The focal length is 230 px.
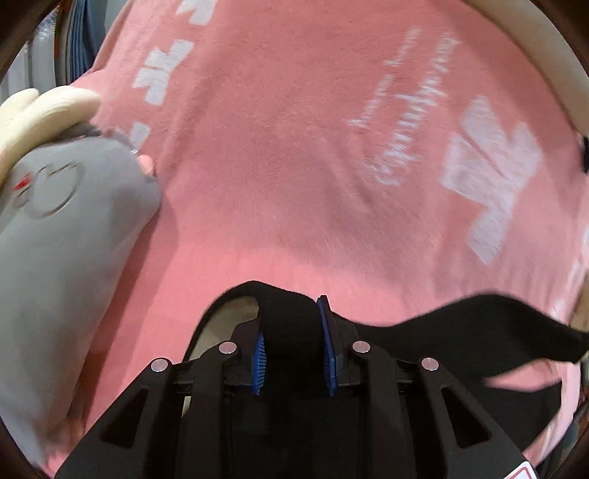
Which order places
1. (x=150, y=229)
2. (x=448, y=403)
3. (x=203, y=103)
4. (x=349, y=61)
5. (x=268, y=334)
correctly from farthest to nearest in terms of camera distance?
(x=150, y=229) → (x=203, y=103) → (x=349, y=61) → (x=268, y=334) → (x=448, y=403)

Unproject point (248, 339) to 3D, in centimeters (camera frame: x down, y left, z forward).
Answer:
(3.7, 1.9, 8.5)

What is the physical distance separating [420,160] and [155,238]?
15.84 inches

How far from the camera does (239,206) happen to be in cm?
32.0

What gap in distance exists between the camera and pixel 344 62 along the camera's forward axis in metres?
0.224

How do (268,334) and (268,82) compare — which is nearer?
(268,334)

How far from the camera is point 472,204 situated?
0.291 m

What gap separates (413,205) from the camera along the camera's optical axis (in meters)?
0.303

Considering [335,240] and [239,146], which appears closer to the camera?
[239,146]

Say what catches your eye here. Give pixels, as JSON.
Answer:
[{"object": "black pants", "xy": [291, 324]}]

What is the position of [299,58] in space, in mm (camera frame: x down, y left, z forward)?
(-249, -6, 226)

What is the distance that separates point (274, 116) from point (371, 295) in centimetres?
29.6

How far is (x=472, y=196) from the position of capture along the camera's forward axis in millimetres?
286

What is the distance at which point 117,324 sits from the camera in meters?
0.206

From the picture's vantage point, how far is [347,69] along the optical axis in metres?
0.229

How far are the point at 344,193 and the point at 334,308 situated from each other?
16.0 cm

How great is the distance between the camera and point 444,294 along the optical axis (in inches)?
13.89

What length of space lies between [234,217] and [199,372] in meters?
0.281
